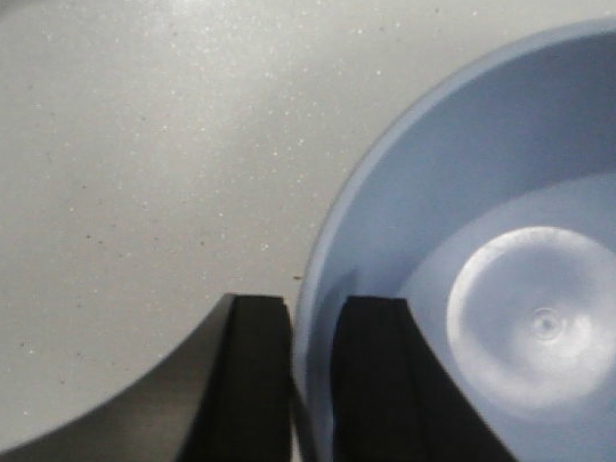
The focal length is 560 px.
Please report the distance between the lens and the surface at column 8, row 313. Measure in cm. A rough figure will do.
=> about 17 cm
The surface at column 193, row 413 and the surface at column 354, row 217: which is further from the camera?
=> the surface at column 354, row 217
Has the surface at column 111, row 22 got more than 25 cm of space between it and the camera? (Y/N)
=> N
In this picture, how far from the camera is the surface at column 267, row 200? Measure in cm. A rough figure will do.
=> about 16 cm
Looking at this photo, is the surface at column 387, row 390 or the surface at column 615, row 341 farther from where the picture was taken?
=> the surface at column 615, row 341
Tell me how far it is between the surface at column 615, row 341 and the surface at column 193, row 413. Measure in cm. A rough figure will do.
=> about 13 cm
